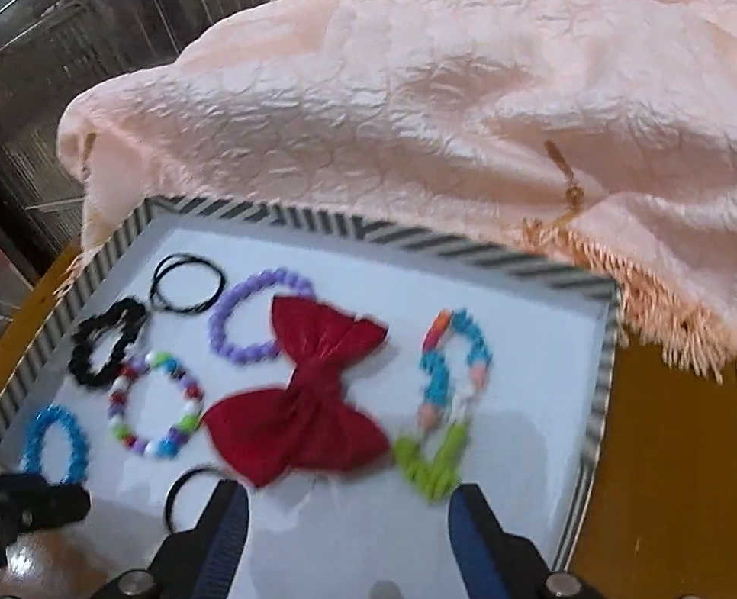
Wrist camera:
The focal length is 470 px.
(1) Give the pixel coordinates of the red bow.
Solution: (306, 402)
